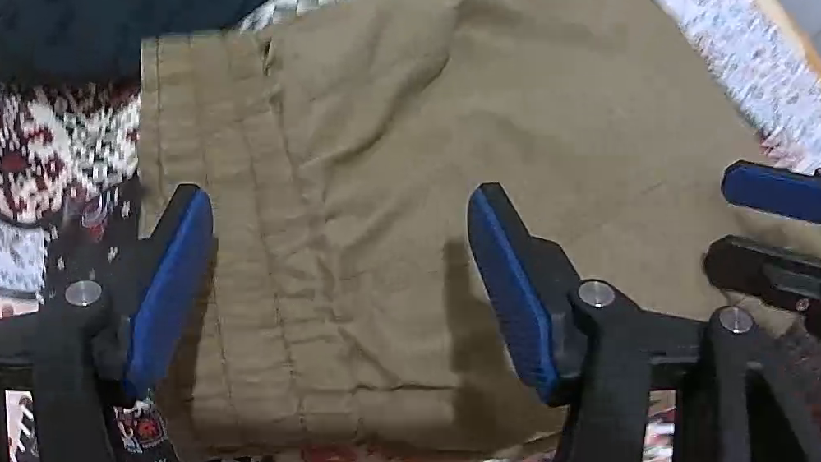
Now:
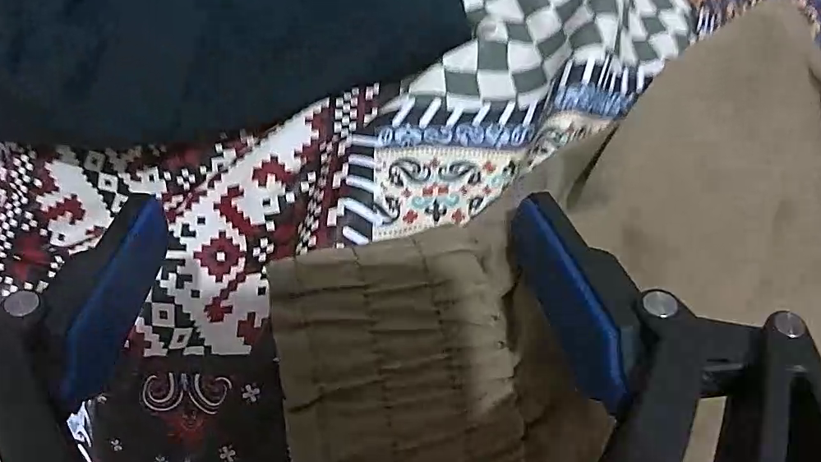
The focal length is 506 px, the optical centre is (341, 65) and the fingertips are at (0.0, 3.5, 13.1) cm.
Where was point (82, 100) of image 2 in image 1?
[53, 51]
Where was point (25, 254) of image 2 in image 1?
[10, 166]
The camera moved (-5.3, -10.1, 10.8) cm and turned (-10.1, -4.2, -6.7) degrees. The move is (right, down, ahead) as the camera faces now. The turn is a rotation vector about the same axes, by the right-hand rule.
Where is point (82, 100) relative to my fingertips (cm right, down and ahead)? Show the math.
Match in image 1: (53, 51)
Lens distortion: too large to triangulate
Depth by eye ~ 20.0 cm
Right of the camera ~ -11.3 cm
Down from the camera ~ 1.5 cm
Offset = (right, down, depth) - fingertips = (-11.3, 1.5, 20.0) - (0.0, 3.5, 13.1) = (-11.3, -2.0, 6.9) cm
Would the fingertips close on that exact spot? no
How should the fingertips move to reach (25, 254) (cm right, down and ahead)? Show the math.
Match in image 1: (10, 166)
Lens distortion: too large to triangulate
Depth by eye ~ 19.1 cm
Right of the camera ~ -14.8 cm
Down from the camera ~ 8.8 cm
Offset = (right, down, depth) - fingertips = (-14.8, 8.8, 19.1) - (0.0, 3.5, 13.1) = (-14.8, 5.3, 6.0) cm
Would the fingertips close on that exact spot? no
